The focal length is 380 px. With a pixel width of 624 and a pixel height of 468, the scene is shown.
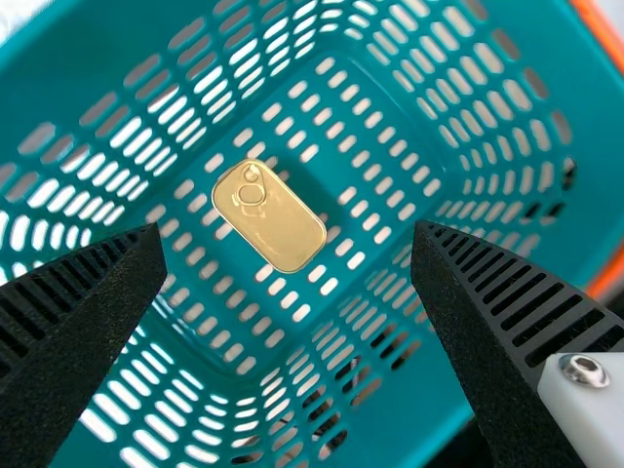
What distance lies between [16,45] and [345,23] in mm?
250

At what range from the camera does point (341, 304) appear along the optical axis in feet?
1.15

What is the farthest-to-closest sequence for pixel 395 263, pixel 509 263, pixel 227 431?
pixel 395 263 → pixel 227 431 → pixel 509 263

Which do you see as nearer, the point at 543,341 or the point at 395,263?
the point at 543,341

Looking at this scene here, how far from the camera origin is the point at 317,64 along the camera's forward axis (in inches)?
14.29

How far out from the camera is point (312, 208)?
0.37 metres

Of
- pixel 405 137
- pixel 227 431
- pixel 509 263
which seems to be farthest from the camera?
pixel 405 137

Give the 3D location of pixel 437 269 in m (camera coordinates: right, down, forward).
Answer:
(0.035, 0.012, 0.105)

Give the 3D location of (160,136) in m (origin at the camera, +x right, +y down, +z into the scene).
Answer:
(-0.113, -0.068, 0.283)

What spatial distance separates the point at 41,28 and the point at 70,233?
17.9 cm

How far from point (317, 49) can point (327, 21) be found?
0.111ft

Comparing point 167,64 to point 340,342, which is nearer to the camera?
point 167,64

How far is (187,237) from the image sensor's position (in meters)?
0.35

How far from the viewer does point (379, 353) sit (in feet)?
0.82

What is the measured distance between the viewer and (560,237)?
211 millimetres

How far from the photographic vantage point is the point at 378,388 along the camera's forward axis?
0.22m

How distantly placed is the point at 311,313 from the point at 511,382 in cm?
30.3

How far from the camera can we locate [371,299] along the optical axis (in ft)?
1.04

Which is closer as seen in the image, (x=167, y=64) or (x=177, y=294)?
(x=167, y=64)

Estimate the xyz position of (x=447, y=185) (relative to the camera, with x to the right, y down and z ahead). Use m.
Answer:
(0.133, -0.042, 0.375)

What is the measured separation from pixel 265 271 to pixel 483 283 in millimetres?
286

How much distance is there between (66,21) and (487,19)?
0.23m

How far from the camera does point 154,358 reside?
12.16 inches
